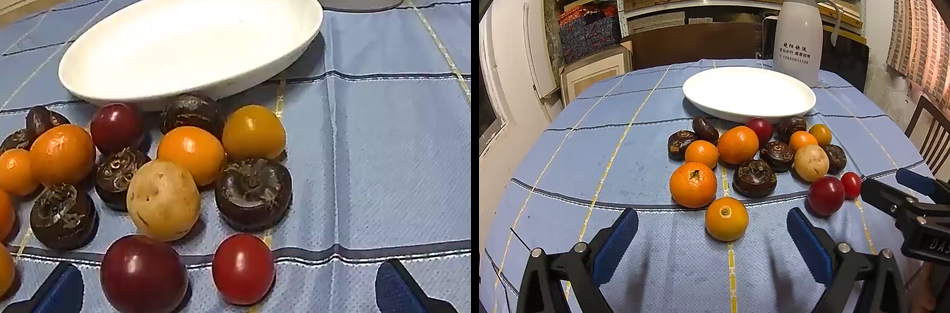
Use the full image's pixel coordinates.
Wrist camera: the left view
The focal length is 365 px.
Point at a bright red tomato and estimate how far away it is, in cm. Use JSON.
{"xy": [242, 269], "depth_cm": 15.1}
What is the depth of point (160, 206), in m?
0.17
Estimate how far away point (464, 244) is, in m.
0.16
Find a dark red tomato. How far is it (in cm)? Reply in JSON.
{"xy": [143, 284], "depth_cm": 14.5}
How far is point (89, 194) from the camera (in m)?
0.23
